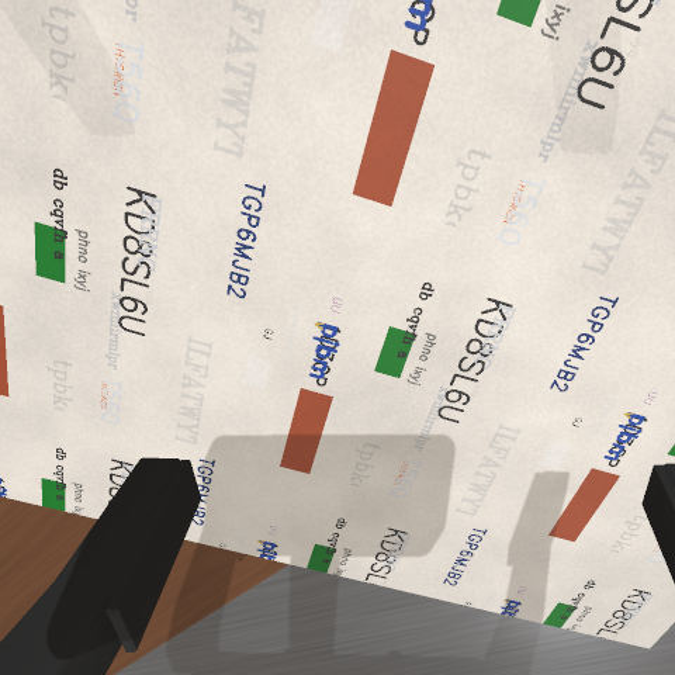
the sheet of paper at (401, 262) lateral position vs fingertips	5 millimetres to the left
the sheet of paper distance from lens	129 millimetres
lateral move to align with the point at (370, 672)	19 millimetres to the left
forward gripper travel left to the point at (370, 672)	43 millimetres
